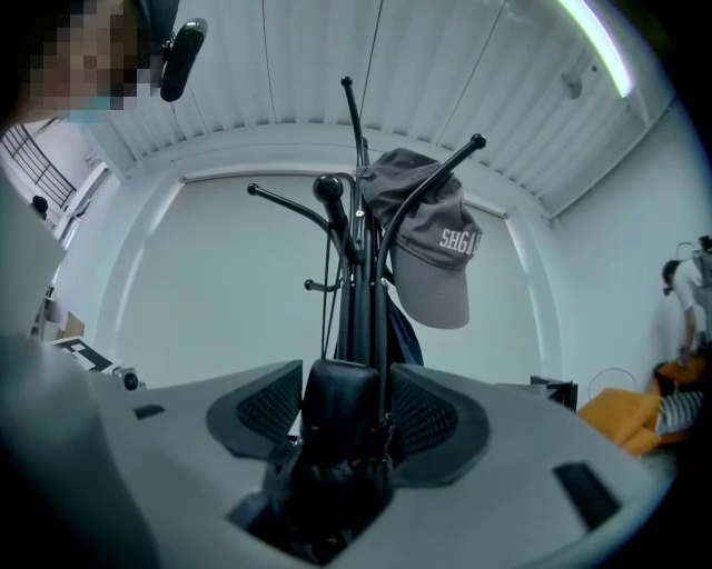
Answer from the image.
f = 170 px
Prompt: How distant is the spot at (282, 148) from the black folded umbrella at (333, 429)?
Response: 168.4 centimetres

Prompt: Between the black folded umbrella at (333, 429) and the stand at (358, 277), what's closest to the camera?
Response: the black folded umbrella

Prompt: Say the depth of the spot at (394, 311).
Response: 20.6 centimetres

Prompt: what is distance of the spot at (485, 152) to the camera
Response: 112.5 centimetres

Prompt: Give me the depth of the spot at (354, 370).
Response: 8.7 centimetres

